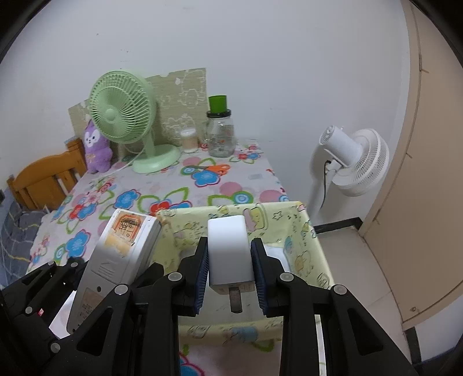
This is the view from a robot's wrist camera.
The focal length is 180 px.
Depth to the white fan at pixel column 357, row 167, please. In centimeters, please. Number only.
50.3

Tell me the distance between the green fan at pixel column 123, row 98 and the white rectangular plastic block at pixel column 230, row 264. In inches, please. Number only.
17.0

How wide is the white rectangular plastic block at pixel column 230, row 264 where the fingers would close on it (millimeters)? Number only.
24

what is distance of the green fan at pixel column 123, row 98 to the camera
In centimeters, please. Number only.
31.6

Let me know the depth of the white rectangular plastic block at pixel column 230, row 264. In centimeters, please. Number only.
9.6

